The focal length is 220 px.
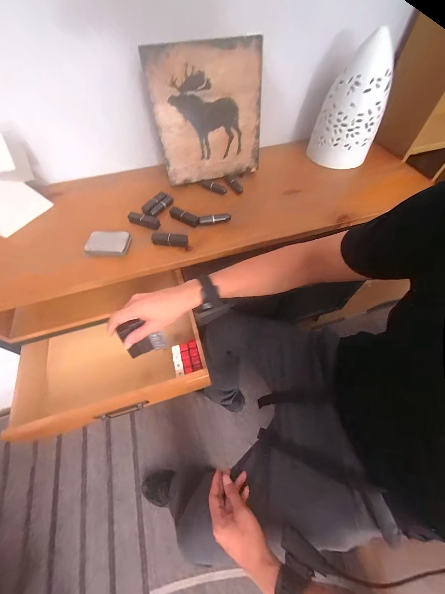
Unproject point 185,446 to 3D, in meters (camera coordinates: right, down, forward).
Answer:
(-0.165, 0.671, 1.007)

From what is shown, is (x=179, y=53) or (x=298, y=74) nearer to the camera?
(x=179, y=53)

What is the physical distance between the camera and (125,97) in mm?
671

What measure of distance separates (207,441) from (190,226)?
95.6 cm

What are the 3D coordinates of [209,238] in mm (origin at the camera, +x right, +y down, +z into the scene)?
(-29, -131, 503)

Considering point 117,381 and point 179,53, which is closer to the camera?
point 179,53

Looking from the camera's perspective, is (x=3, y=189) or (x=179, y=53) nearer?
(x=179, y=53)

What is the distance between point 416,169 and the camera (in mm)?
752

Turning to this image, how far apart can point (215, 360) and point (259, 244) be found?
16.99 inches

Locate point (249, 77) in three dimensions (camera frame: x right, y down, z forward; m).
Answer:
(0.061, -0.492, 0.503)

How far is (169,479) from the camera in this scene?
927 millimetres

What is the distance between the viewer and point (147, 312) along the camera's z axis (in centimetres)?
39.5

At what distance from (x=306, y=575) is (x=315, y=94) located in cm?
112.5

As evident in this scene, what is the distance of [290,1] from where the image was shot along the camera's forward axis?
0.967 ft

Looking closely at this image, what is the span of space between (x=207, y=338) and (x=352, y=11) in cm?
83.1

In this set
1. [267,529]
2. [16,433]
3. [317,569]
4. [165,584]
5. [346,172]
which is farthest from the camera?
[165,584]

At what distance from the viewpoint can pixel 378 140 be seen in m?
0.657

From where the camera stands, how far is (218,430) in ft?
3.412

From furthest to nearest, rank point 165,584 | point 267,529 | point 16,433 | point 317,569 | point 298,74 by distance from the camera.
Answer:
1. point 165,584
2. point 298,74
3. point 16,433
4. point 267,529
5. point 317,569

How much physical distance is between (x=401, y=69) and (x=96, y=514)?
1.753m

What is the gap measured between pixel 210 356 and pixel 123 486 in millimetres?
753

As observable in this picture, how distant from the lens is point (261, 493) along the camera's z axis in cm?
44.1

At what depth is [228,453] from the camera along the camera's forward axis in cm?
98.8
